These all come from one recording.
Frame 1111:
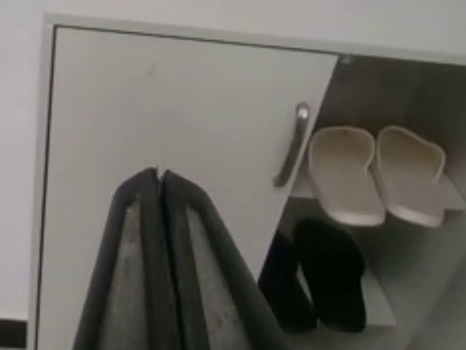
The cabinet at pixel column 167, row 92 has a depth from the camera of 0.516 m.
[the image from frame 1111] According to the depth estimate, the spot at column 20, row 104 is 0.788 m from the camera.
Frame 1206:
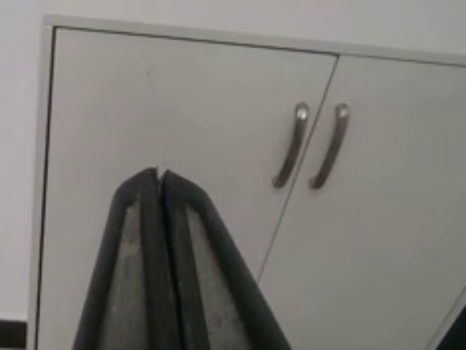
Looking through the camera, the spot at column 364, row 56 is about 0.546 m away.
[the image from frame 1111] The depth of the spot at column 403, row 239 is 0.872 m.
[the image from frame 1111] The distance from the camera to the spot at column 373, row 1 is 0.628 m.
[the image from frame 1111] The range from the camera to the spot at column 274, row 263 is 0.873 m.
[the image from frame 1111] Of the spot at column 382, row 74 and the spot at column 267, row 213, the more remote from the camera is the spot at column 382, row 74.
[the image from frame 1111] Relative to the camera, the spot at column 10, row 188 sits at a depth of 0.856 m.
